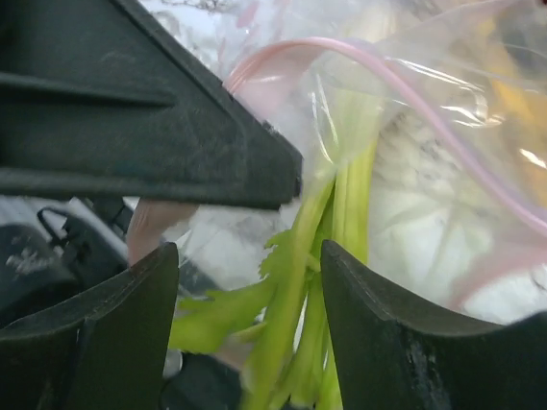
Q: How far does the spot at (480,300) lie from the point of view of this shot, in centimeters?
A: 27 centimeters
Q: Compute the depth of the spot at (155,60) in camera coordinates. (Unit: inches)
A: 4 inches
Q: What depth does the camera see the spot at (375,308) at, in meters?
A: 0.08 meters
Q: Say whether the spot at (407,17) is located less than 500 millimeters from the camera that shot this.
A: Yes
